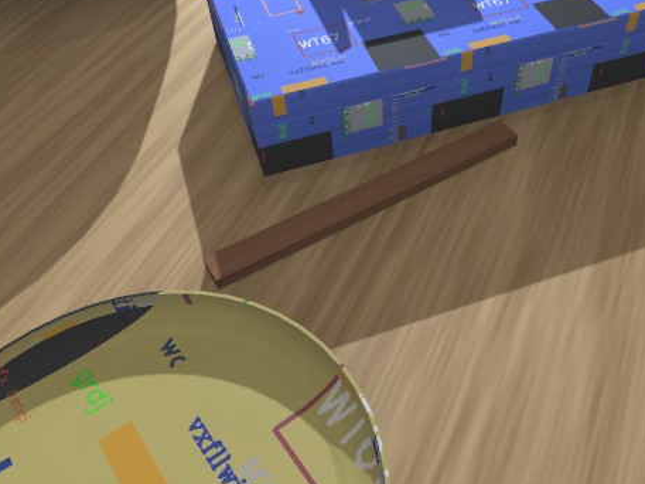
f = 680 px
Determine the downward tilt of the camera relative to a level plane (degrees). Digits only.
50
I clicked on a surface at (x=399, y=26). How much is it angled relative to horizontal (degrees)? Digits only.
0
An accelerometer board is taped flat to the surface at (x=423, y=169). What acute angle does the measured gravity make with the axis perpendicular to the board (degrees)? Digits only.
0
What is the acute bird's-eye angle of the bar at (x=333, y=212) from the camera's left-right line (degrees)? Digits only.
29
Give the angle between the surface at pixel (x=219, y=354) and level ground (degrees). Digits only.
2
